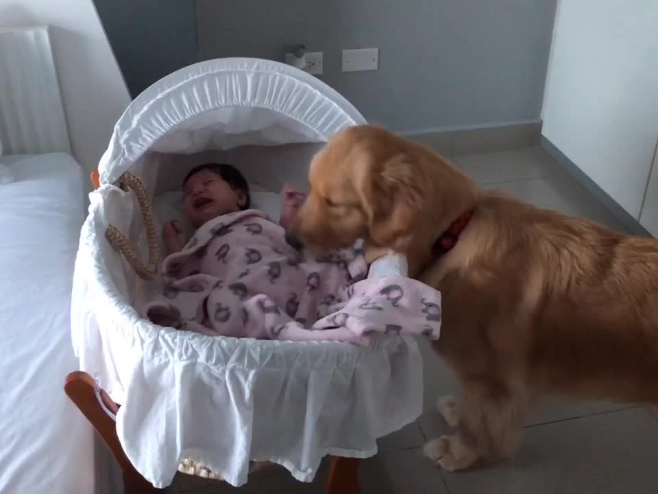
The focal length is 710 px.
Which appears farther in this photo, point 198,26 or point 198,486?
point 198,26

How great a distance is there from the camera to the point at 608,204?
2700mm

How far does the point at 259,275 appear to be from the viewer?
1.64 m

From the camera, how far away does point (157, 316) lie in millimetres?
1444

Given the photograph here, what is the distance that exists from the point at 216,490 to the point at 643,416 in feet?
3.84

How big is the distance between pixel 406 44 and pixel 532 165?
0.77 meters

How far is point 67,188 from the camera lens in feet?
6.64

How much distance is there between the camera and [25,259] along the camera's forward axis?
5.73ft

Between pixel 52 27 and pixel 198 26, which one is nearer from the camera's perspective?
pixel 52 27

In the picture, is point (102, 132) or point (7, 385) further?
point (102, 132)

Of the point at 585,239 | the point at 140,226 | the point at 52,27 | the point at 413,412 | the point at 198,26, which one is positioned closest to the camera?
the point at 413,412

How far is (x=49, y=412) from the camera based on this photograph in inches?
53.6

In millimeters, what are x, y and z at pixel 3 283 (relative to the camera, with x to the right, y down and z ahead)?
(-760, 86, 1671)

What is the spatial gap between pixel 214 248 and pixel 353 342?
0.73 m

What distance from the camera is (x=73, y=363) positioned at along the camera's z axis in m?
1.48

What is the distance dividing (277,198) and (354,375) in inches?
40.0

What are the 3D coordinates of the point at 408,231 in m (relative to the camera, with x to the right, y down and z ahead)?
(0.16, -0.03, 1.40)

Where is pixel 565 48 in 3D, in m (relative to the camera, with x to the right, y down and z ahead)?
(0.96, -0.81, 2.85)

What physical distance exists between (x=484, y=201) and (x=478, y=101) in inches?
65.9

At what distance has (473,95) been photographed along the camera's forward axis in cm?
305

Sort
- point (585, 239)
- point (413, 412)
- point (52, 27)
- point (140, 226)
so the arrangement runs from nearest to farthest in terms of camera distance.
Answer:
point (413, 412), point (585, 239), point (140, 226), point (52, 27)

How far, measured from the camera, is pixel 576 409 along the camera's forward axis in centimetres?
195

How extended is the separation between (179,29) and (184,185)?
2.02 feet
